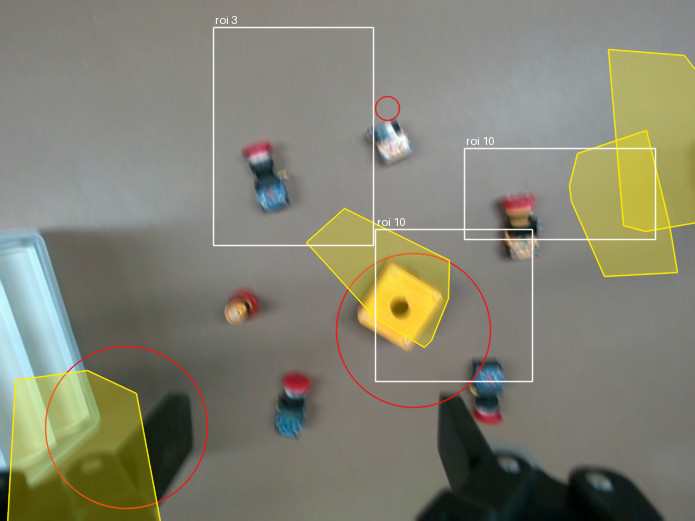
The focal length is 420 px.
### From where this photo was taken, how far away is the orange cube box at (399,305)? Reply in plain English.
I'd say 0.50m.

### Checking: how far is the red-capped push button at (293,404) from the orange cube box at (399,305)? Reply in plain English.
Straight line: 0.20m.

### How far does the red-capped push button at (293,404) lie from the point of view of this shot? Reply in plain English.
Somewhere near 0.56m.

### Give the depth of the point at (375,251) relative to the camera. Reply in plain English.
About 0.55m.

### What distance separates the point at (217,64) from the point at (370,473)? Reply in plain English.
Approximately 0.59m.

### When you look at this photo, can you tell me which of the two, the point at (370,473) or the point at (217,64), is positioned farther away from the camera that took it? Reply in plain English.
The point at (370,473) is further.

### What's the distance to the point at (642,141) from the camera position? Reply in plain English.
The depth is 0.51m.

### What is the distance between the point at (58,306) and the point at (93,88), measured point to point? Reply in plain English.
Close to 0.29m.

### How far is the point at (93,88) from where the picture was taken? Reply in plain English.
It's about 0.52m away.

